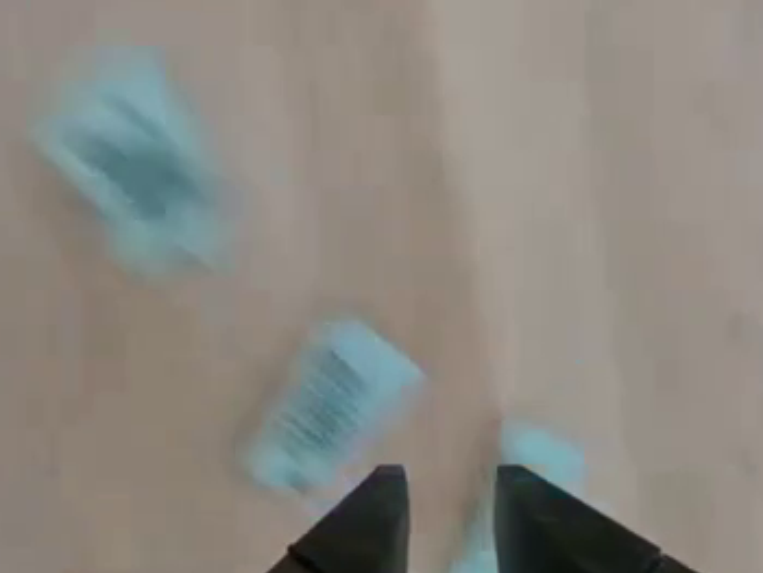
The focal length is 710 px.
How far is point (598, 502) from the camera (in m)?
0.264
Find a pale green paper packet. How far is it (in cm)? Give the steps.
Pixel: (120, 140)
Endpoints: (91, 200), (200, 136)
Apparent span = √((200 − 91)² + (200 − 136)²) = 126 px
Real span ≈ 3.3 cm
Distance from the camera = focal length × real span / apparent span = 710 × 3.3 / 126 = 18.6 cm
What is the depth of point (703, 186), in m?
0.248
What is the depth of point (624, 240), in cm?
24.2
